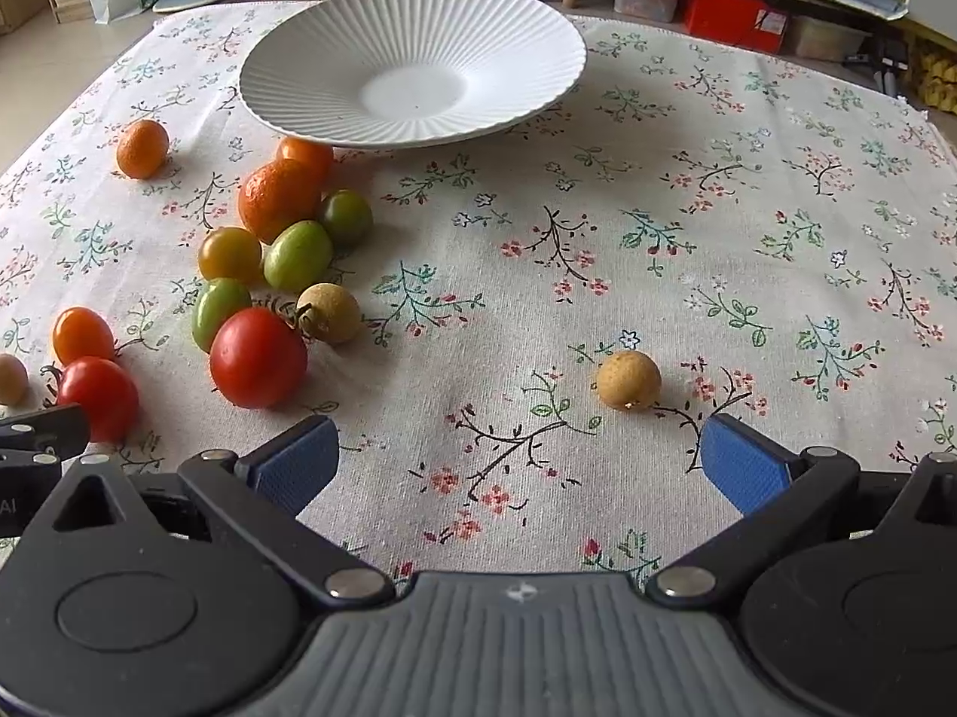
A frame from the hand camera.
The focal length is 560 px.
Prompt: From the camera's view, which side of the orange tomato at pixel x=81, y=333 should I push, left or right, to slide it toward the small brown round fruit at pixel x=630, y=380?
Response: left

Prompt: Stitching this image onto the left end of a panorama, would the small brown round fruit at pixel x=630, y=380 sit nearer the stitch line than the far edge?
Response: yes

Prompt: Reading the photo left to right like a line of English text, do you come to the orange tomato at pixel x=81, y=333 before or after the photo's centre?
Response: before

